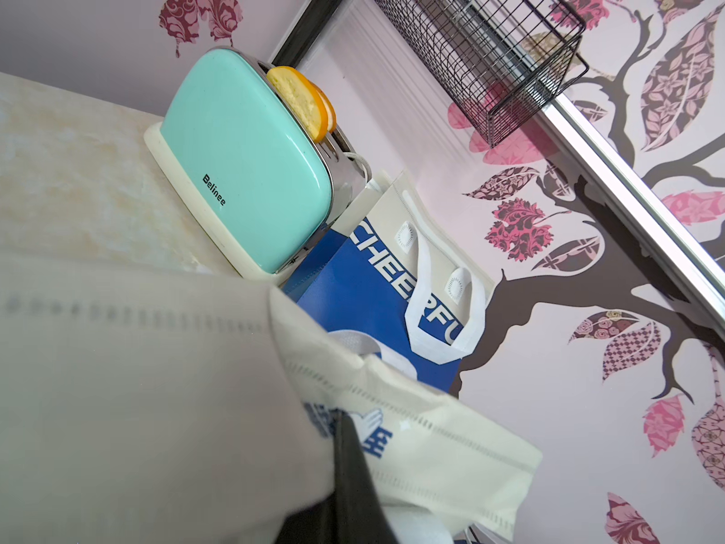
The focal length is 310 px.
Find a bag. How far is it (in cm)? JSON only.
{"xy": [425, 316], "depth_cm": 32.4}
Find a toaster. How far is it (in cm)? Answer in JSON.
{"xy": [265, 186], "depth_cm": 37.0}
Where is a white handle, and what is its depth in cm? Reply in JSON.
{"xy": [428, 346], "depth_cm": 31.7}
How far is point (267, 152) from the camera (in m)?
0.358
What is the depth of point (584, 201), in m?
0.407
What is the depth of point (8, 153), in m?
0.301
